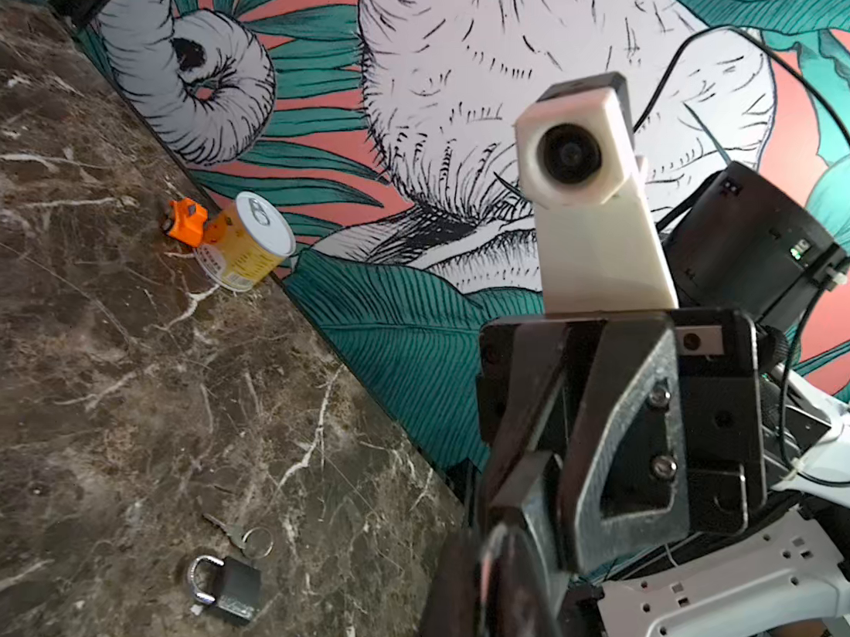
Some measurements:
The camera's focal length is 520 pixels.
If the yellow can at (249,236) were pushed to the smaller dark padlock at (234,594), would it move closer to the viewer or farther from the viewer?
closer
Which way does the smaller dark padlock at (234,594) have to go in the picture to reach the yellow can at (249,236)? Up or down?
up
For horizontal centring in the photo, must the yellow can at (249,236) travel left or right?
right
